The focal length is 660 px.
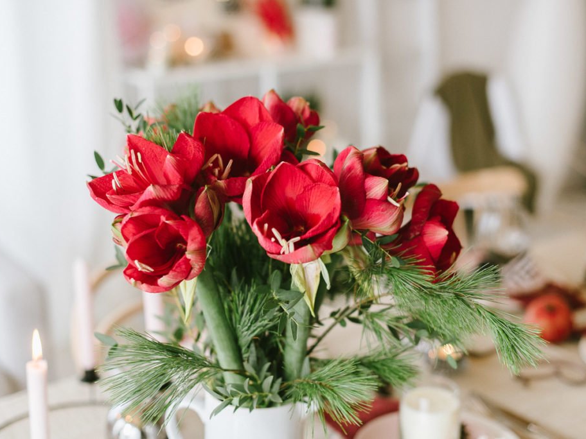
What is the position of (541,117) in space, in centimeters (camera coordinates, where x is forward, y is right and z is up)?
(380, 145, 60)

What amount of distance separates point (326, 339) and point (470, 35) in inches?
139

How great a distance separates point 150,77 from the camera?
2793 mm

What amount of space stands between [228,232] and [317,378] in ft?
0.60

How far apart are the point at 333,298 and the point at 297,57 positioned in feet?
9.05

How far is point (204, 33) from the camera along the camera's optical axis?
3182mm

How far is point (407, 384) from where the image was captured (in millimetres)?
758

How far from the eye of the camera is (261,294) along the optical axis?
2.18 ft

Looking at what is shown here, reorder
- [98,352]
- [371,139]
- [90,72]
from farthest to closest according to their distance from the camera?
[371,139] > [90,72] > [98,352]

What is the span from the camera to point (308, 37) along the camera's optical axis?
342 centimetres

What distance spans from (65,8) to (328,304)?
214cm

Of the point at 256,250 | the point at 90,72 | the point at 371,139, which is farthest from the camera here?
the point at 371,139

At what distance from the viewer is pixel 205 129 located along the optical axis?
633mm

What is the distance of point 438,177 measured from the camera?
3471 mm

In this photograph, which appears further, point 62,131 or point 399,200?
point 62,131

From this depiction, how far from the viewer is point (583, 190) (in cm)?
468

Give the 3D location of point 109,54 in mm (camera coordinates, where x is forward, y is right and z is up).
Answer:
(2623, -731, 659)

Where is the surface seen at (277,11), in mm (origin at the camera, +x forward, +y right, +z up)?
(3276, -78, 1041)

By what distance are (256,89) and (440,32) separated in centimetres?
136

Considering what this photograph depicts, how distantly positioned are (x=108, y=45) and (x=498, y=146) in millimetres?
2042

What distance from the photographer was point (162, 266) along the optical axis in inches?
21.5

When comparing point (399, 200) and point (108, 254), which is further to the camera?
point (108, 254)

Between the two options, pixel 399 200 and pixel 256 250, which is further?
pixel 256 250
